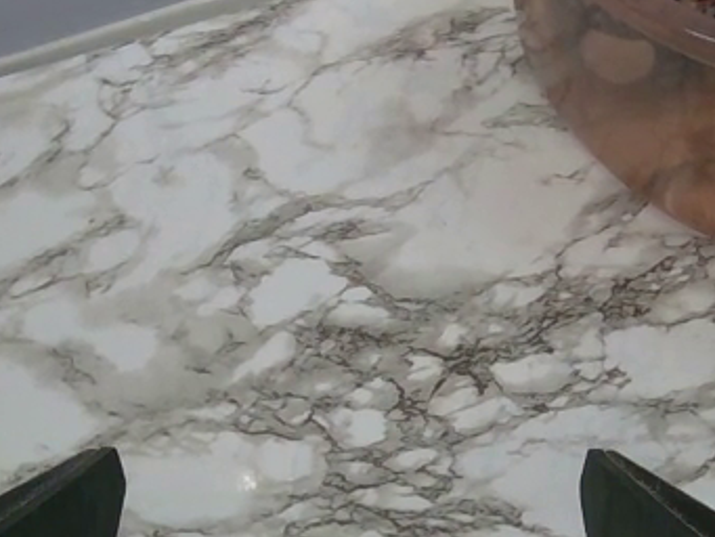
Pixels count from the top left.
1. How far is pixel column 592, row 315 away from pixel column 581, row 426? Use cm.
Just about 6.3cm.
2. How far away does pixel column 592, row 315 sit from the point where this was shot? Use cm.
The camera is 43.0cm from pixel column 592, row 315.
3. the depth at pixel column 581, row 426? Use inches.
15.7in from the camera.
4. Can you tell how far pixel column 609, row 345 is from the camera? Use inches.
Depth: 16.5in.
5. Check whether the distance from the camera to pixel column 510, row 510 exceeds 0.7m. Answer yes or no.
No
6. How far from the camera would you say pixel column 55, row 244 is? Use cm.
Looks like 53.6cm.
